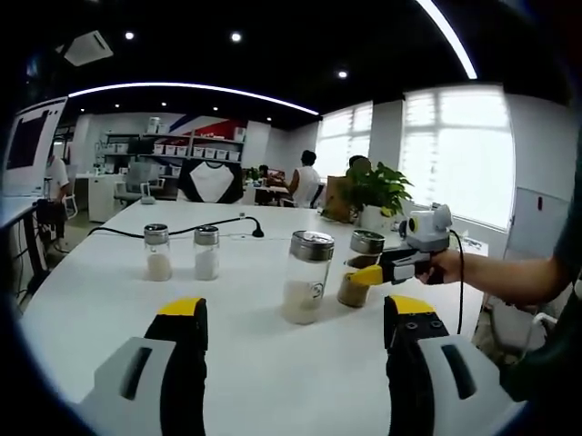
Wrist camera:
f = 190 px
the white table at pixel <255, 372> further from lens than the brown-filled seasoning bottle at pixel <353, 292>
Nope.
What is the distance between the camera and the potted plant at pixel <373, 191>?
91.0 cm.
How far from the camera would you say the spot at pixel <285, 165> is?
557.6 cm.
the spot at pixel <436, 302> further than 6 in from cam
Yep.
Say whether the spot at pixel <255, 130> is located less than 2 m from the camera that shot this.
Nope.
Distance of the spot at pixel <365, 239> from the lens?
26.6 cm.
